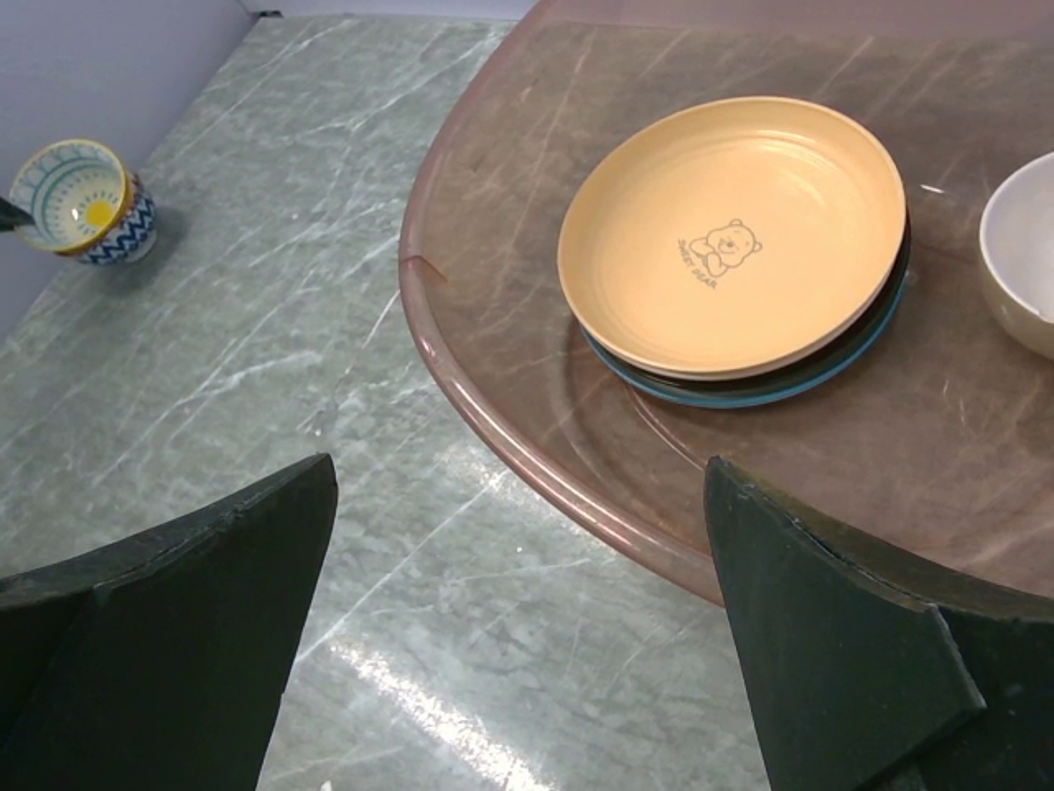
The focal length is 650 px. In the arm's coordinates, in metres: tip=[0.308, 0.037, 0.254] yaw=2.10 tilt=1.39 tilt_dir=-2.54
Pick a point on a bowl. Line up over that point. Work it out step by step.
Bowl: at (727, 243)
Going straight down, the gripper lands at: (693, 628)
Gap right in the picture ~ 0.052 m
Gap up in the picture ~ 0.219 m
Picture right, in the arm's axes = (cos(yaw), sin(yaw)) = (cos(2.10), sin(2.10)) = (-0.505, 0.863)
Picture up, in the arm's axes = (-sin(yaw), cos(yaw)) = (-0.863, -0.505)
Move = gap right * picture right + gap up * picture up = 0.052 * (-0.505, 0.863) + 0.219 * (-0.863, -0.505) = (-0.215, -0.066) m
Goal = tip + move = (0.308, 0.037) + (-0.215, -0.066) = (0.093, -0.029) m
Distance to move = sqrt((-0.215)**2 + (-0.066)**2) = 0.225 m
Lined up before moving (within 0.02 m)? 0.225 >= 0.02, so no
